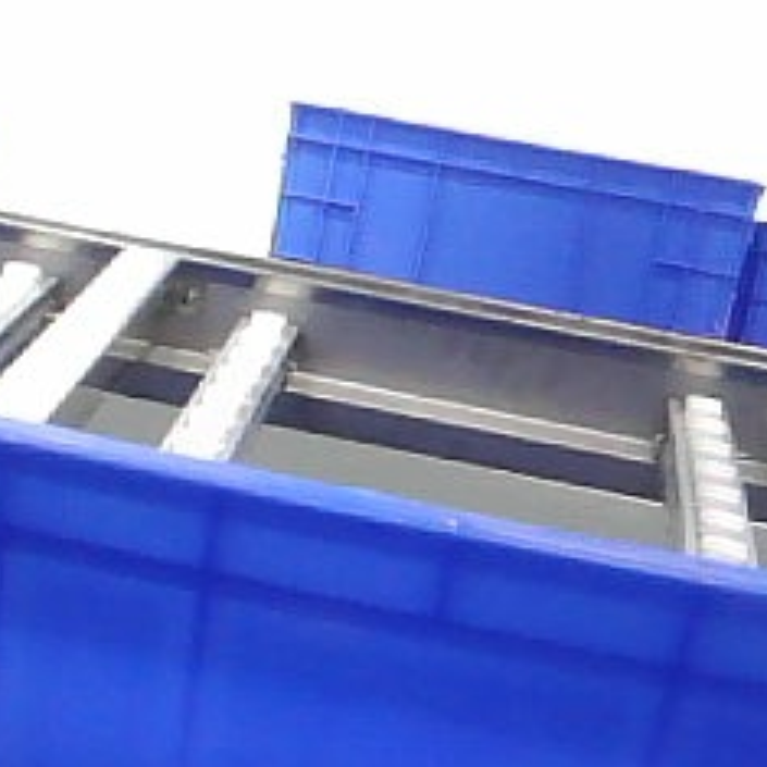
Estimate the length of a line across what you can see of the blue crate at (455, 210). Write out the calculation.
True size ≈ 42.0 cm
Edges: (284, 180), (741, 261)
Size in pixels = √((741 − 284)² + (261 − 180)²) = 464 px
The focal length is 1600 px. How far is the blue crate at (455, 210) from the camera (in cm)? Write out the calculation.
Distance = focal length × true size / size in pixels = 1600 × 42.0 / 464 = 144.8 cm
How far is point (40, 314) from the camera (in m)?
1.098
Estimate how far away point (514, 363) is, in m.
1.128
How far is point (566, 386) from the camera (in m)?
1.130
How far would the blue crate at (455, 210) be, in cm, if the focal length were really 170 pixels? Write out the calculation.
Distance = focal length × true size / size in pixels = 170 × 42.0 / 464 = 15.4 cm
